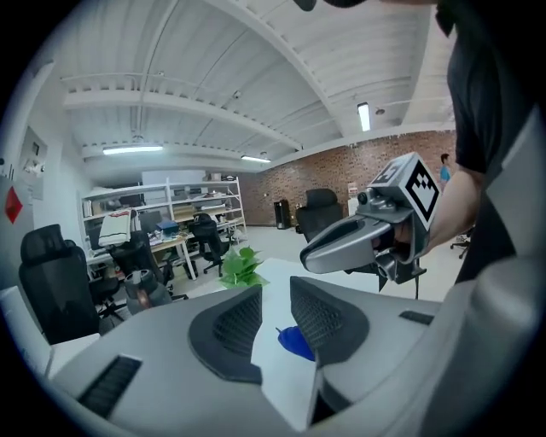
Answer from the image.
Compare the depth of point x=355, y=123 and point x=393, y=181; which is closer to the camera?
Point x=393, y=181 is nearer.
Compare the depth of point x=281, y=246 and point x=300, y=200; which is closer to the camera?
Point x=281, y=246 is nearer.
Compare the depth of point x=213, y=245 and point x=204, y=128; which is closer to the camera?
Point x=213, y=245 is nearer.
